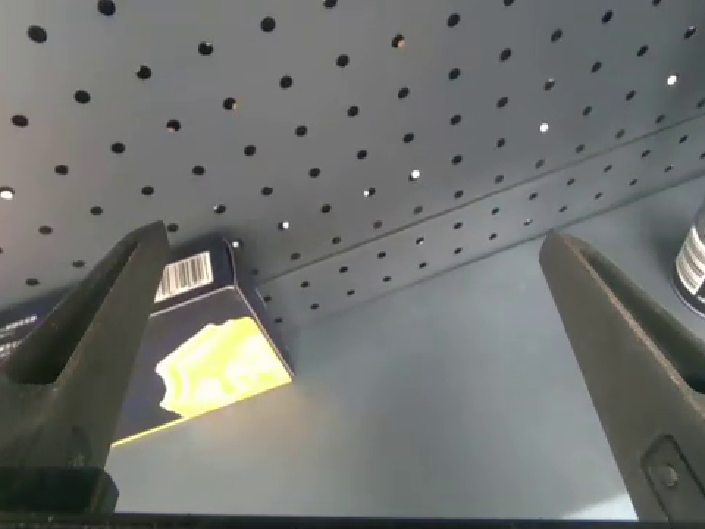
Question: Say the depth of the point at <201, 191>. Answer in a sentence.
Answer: Looking through the camera, the point at <201, 191> is about 8.7 in away.

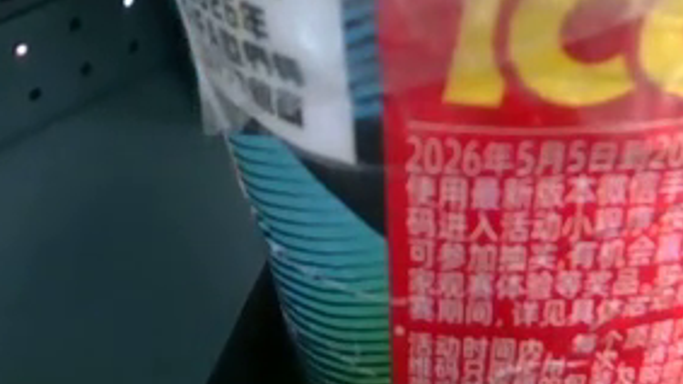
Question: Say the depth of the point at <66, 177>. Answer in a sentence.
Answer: Looking through the camera, the point at <66, 177> is about 13.5 in away.

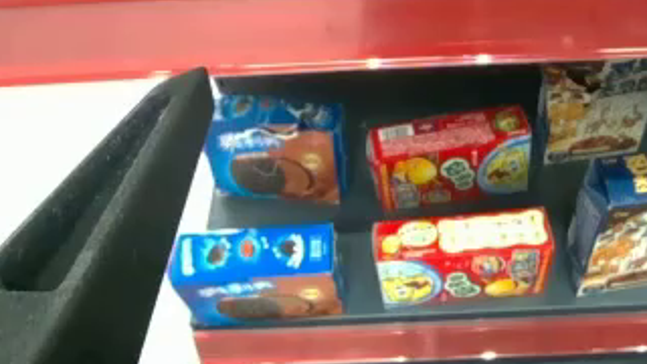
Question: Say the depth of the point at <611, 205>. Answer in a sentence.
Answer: Looking through the camera, the point at <611, 205> is about 18.1 in away.

